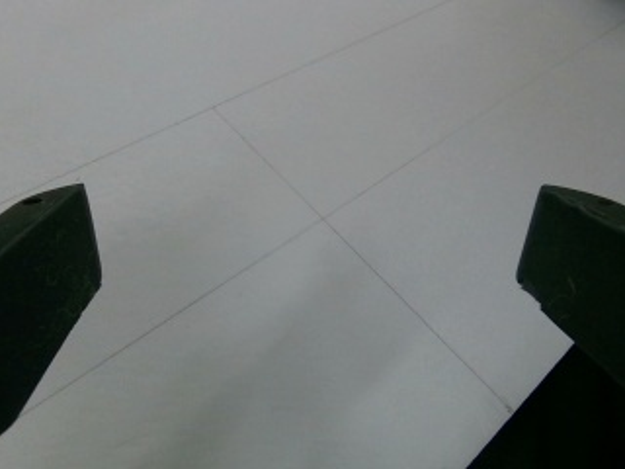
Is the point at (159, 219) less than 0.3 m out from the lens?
Yes
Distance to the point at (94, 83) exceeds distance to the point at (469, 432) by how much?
About 0.074 m
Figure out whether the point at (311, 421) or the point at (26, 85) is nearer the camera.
The point at (311, 421)
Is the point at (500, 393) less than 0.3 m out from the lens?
Yes
